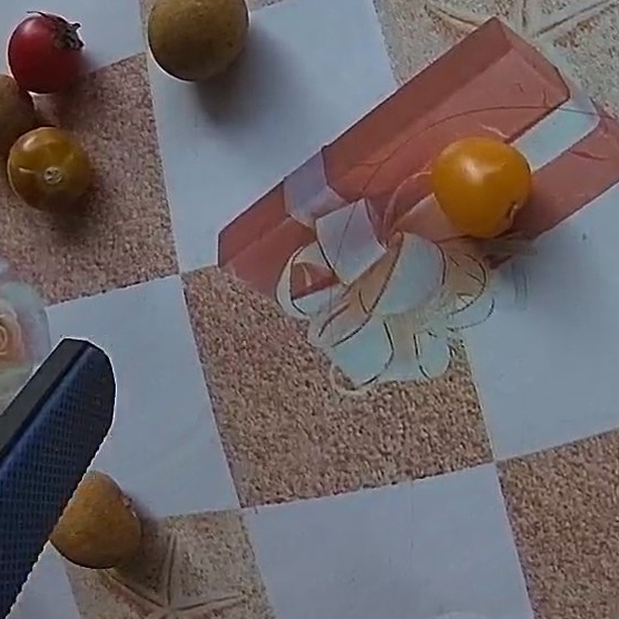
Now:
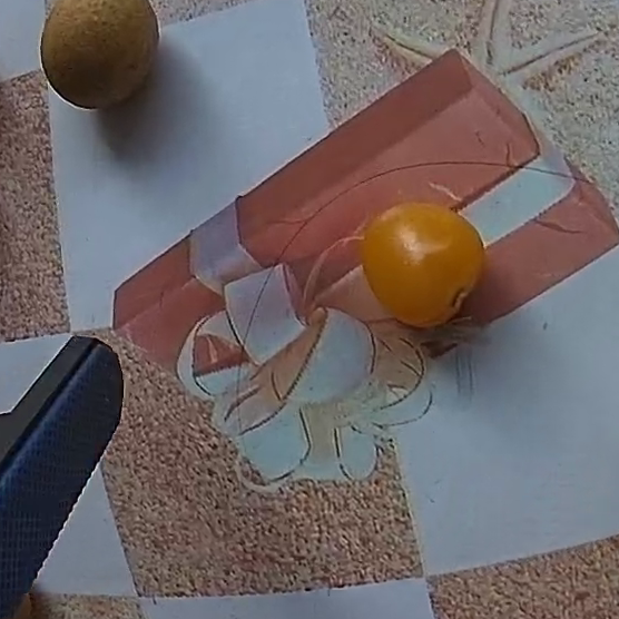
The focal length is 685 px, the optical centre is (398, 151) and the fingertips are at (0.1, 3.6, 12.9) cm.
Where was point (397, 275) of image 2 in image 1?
[462, 192]
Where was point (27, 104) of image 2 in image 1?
[129, 84]
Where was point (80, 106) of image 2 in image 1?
[184, 79]
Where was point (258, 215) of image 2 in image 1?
[341, 161]
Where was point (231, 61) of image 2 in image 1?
[310, 37]
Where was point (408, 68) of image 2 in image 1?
[458, 34]
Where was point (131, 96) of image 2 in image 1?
[226, 70]
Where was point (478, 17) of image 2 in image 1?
out of view
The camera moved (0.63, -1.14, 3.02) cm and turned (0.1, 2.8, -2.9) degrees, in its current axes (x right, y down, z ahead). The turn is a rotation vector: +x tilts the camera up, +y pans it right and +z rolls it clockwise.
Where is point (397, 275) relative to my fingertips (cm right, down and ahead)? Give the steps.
In image 1: (462, 192)
Lens distortion: small
Without the rotation = (462, 192) rotated by (-0.1, -2.8, 2.9) degrees = (426, 195)
Shift in y = 195 − 275 = -80 px
Pixels from centre = 195 − 151 = 44 px
Depth = (focal length × move down − pixels from centre × move ahead) / shift = (685 × (-1.14) − 44 × 3.02) / (-80) = (-780.9 − 132.88) / (-80) = -913.78 / (-80) = 11.4 cm
Right of the camera = (x − centre x) × depth / focal length = (397 − 398) × 11.4 / 685 = 0.0 cm
Down from the camera = (y − centre y) × depth / focal length = (275 − 151) × 11.4 / 685 = 2.1 cm
From the fingertips = (right, down, depth) − fingertips = (0.0, 2.1, 11.4) − (0.1, 3.6, 12.9) = (-0.1, -1.5, -1.5) cm
Between the fingers? no
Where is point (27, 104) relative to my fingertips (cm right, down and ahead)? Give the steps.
In image 1: (129, 84)
Lens distortion: too large to triangulate
Depth by eye ≈ 14.9 cm
Right of the camera ≈ -9.0 cm
Down from the camera ≈ -1.2 cm
From the fingertips = (right, down, depth) − fingertips = (-9.0, -1.2, 14.9) − (0.1, 3.6, 12.9) = (-9.1, -4.8, 2.0) cm
Between the fingers? no
